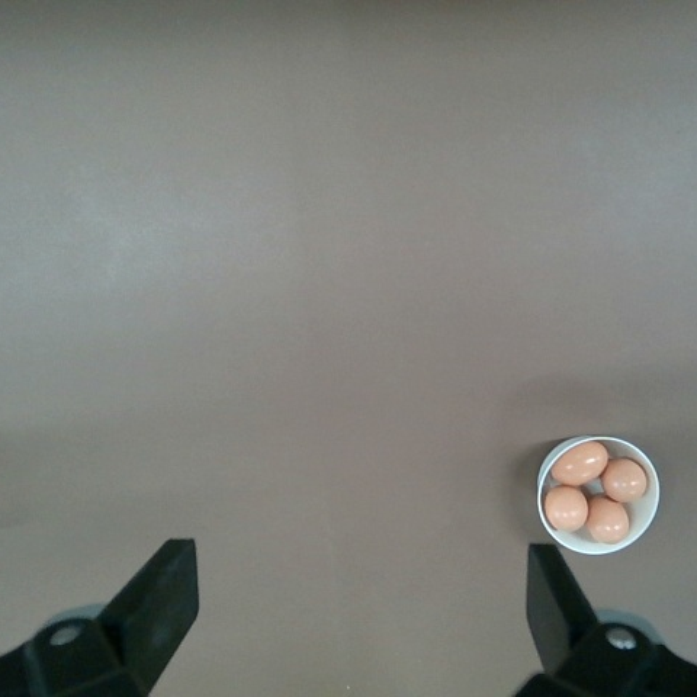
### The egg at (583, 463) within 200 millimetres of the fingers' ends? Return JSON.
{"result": false}

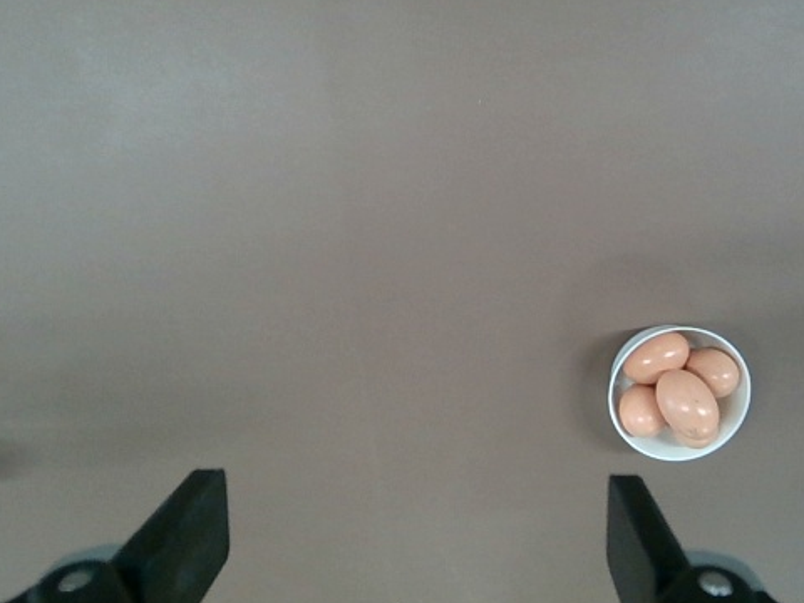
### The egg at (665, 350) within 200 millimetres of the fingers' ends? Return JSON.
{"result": false}

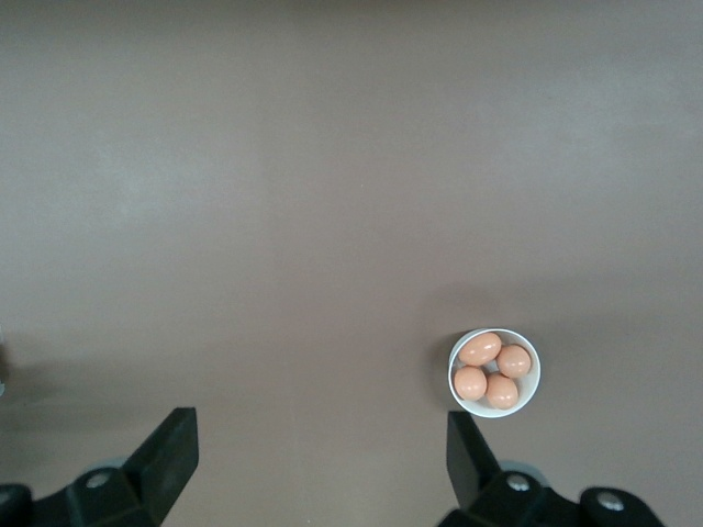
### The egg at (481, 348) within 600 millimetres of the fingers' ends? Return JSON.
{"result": true}

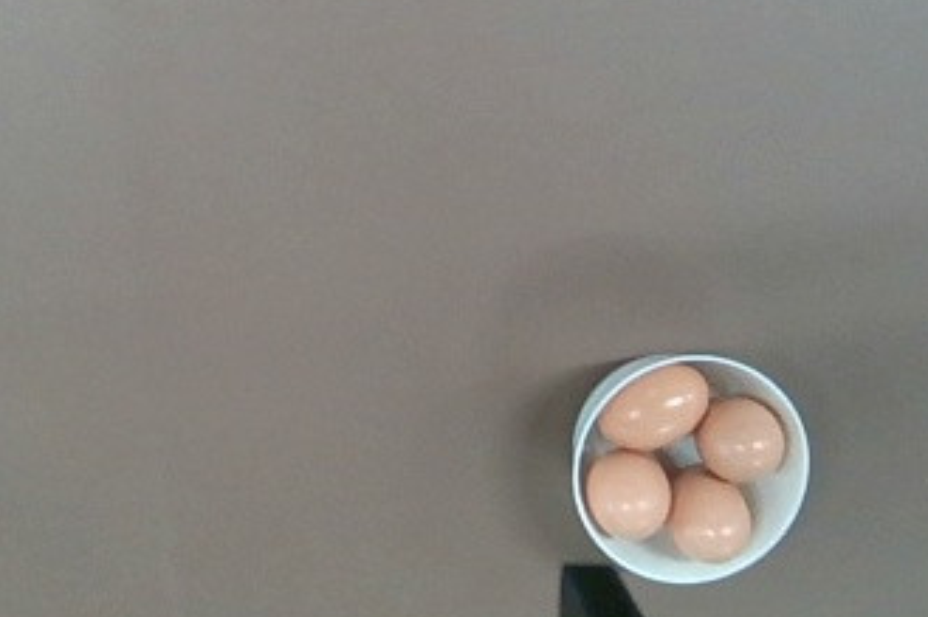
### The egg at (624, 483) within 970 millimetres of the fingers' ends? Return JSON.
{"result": true}

